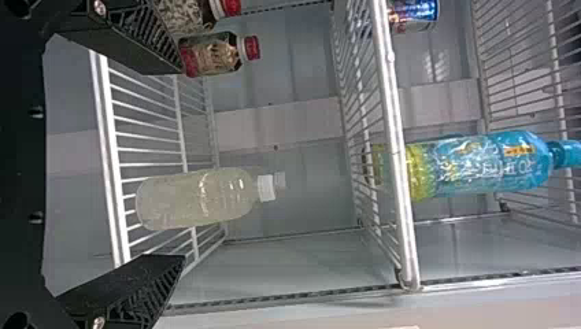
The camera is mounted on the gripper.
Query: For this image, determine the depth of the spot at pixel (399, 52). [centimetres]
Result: Roughly 62.6 centimetres
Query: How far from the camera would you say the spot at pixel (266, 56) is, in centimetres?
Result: Roughly 64.1 centimetres
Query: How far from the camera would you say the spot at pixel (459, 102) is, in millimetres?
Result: Roughly 595 millimetres
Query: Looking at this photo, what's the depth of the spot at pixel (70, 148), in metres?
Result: Roughly 0.654 metres
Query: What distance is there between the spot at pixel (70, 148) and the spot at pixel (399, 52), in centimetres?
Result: Roughly 74.6 centimetres
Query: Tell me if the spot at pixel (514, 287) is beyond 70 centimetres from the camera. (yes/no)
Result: No
